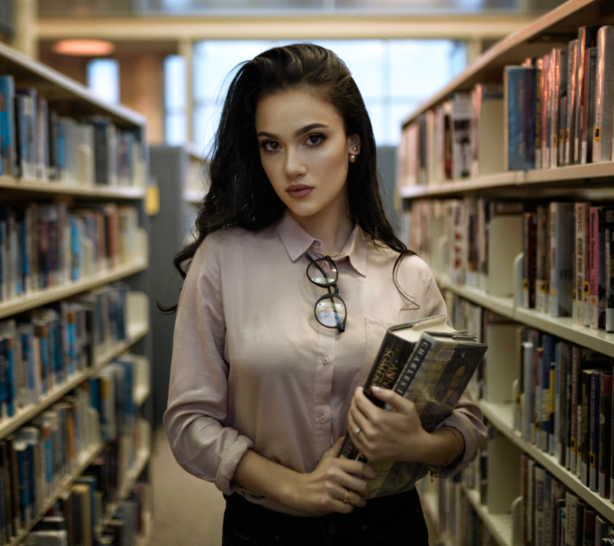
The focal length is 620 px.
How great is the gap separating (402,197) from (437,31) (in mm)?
3307

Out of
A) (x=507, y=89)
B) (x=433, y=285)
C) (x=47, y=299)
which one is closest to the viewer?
(x=433, y=285)

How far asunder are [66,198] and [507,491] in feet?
7.05

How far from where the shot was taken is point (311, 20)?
620 cm

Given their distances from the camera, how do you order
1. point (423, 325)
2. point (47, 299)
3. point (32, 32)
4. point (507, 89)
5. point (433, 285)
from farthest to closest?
1. point (32, 32)
2. point (47, 299)
3. point (507, 89)
4. point (433, 285)
5. point (423, 325)

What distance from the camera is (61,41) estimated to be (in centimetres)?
627

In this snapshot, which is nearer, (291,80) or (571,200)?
(291,80)

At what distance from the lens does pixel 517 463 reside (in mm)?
1992

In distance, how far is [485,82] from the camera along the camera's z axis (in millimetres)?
2137

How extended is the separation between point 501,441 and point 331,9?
5255mm

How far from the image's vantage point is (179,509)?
3.29 m

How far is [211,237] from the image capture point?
1220 mm

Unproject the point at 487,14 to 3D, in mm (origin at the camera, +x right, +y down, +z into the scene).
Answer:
(1774, -2546, 6077)

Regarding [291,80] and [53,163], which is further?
[53,163]

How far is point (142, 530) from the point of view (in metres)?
2.95

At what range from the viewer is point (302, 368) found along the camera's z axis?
44.4 inches

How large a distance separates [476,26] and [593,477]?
18.8 feet

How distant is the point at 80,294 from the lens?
269 centimetres

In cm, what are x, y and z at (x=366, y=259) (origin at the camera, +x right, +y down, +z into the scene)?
(12, -3, 125)

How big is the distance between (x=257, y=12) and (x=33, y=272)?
4919 millimetres

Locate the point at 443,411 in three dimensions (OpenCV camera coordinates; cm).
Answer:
(25, 25, 113)

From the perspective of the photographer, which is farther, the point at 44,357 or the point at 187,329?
the point at 44,357

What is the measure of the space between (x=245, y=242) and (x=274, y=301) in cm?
14
